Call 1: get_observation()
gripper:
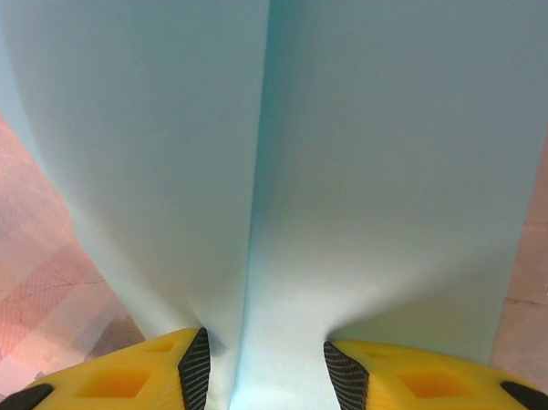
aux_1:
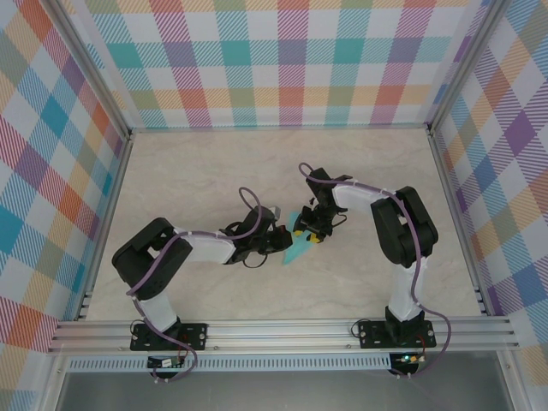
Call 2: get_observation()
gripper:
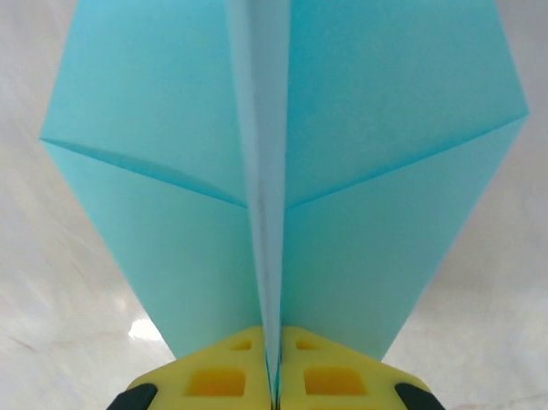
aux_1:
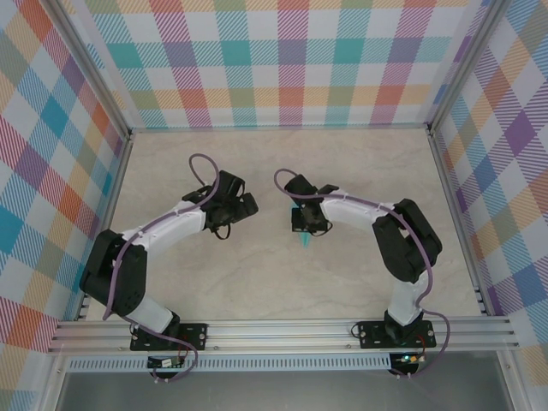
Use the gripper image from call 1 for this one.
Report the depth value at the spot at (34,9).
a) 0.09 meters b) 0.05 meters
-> b
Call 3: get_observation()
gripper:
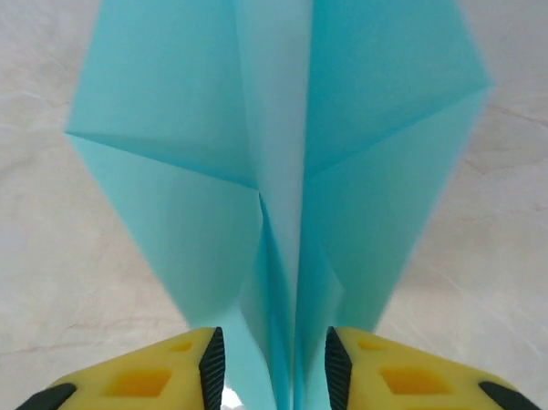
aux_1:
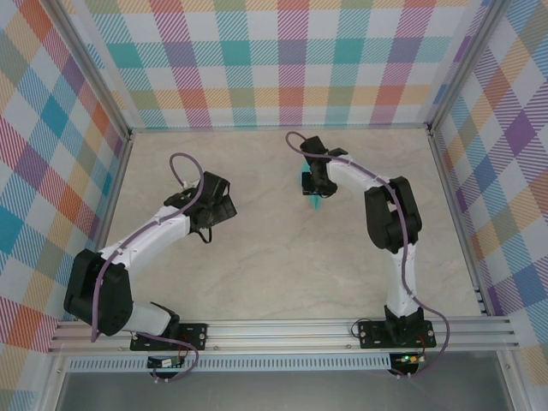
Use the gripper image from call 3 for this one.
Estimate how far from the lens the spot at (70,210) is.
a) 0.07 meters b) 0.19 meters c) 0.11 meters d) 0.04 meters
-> c
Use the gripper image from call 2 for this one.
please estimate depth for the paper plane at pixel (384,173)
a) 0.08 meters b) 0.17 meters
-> a
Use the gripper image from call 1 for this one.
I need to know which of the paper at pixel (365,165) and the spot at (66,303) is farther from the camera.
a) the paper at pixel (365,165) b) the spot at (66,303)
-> b
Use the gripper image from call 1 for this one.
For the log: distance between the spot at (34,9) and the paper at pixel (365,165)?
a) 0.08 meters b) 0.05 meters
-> b
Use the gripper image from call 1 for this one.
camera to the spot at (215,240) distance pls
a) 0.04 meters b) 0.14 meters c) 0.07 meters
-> c
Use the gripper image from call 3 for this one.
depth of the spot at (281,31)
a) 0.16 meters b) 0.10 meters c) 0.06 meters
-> b
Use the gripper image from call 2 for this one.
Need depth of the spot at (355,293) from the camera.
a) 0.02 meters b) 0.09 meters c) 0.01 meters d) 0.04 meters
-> b
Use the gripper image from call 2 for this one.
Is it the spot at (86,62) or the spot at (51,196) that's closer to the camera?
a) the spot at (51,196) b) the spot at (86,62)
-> b
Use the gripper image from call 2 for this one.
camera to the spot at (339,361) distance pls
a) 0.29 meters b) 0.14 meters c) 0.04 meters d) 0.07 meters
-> d
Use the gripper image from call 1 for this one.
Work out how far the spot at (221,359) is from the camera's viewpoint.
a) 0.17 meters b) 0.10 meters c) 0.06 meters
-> b
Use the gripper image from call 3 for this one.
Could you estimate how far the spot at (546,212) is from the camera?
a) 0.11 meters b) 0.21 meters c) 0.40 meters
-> a
